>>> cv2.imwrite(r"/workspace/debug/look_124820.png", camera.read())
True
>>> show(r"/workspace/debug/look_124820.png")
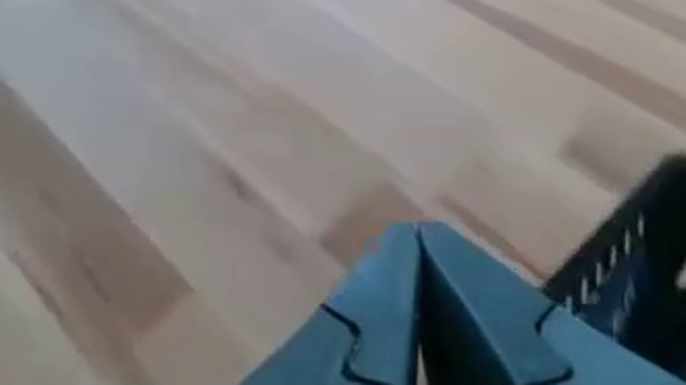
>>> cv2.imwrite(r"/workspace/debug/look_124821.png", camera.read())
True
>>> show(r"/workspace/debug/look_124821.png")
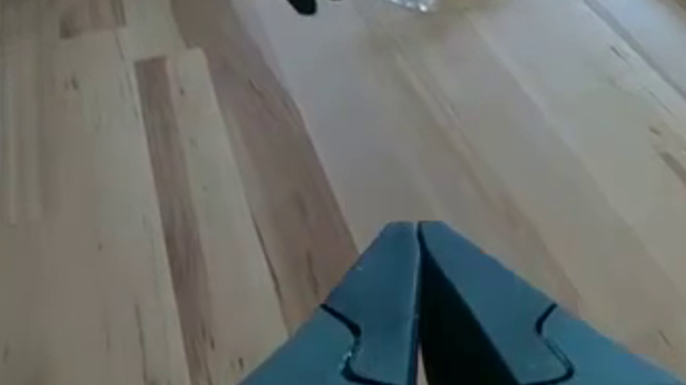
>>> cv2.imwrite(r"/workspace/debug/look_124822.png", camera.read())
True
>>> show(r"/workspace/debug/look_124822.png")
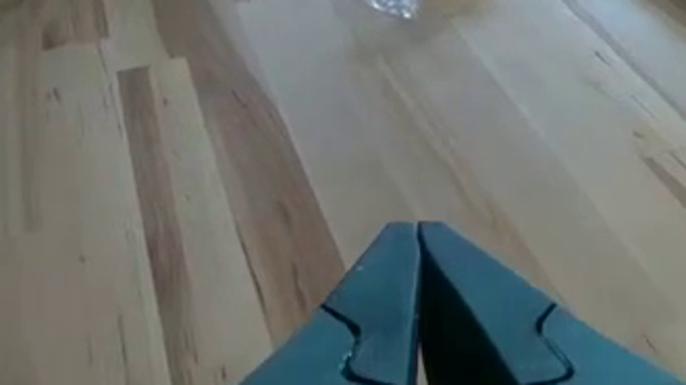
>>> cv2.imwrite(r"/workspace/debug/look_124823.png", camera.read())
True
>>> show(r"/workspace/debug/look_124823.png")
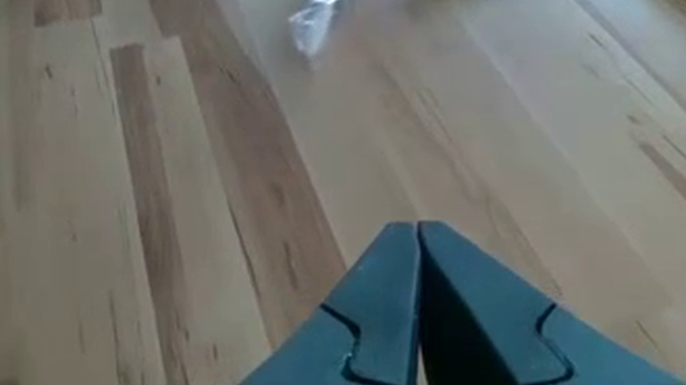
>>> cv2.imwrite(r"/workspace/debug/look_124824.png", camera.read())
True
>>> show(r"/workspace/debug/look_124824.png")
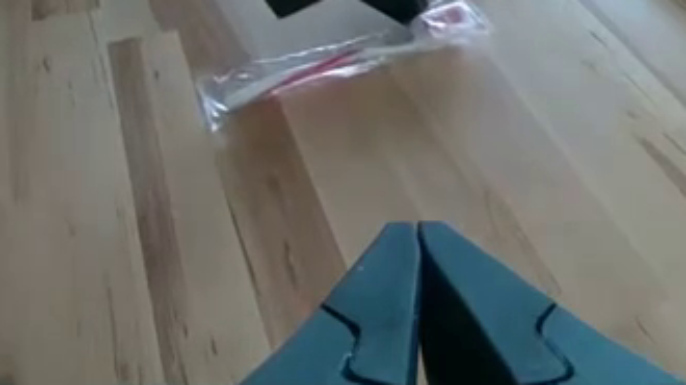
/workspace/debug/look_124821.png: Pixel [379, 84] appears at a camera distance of 41.2 cm.
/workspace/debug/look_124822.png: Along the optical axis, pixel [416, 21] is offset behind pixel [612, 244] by 12.5 cm.
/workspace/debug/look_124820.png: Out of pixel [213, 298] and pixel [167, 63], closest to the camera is pixel [213, 298].
